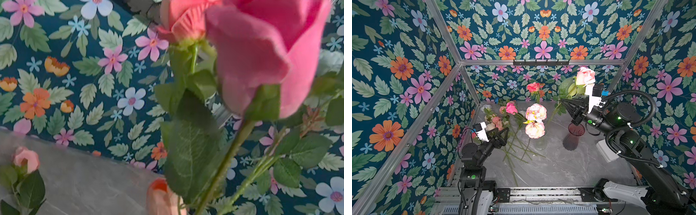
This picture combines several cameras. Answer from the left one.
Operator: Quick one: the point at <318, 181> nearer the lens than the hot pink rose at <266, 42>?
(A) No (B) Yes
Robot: A
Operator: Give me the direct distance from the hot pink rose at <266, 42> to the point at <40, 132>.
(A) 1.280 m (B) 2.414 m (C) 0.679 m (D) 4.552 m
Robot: C
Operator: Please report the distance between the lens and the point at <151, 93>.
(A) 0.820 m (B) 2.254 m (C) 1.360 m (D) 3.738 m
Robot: A
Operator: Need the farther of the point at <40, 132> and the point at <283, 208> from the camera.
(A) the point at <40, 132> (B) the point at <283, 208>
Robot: B
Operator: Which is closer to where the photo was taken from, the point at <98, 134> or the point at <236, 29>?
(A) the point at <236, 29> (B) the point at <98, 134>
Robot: A
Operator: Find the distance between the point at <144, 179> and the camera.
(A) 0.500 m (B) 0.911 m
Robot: B
